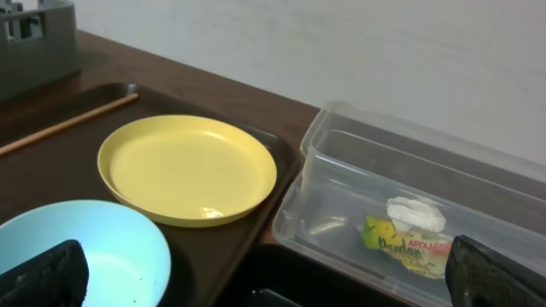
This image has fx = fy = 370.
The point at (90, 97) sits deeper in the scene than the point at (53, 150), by 0.102 meters.
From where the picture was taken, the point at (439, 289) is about 0.323 meters away.
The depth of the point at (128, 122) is 0.457 meters.
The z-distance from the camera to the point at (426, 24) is 0.514 meters.
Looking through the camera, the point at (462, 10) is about 0.493 meters away.
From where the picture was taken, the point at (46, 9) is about 0.464 meters away.
